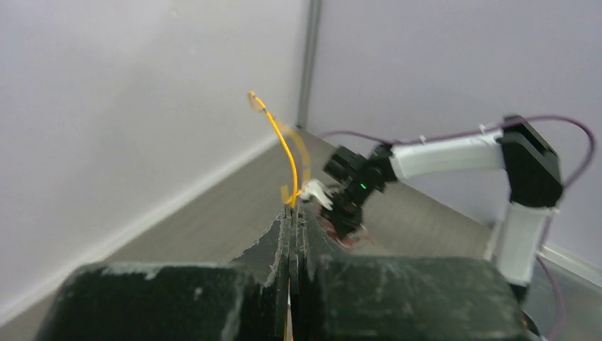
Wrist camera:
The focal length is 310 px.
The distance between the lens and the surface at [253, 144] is 40 inches.
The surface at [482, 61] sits 29 inches from the camera.
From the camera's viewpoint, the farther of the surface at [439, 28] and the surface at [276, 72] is the surface at [276, 72].
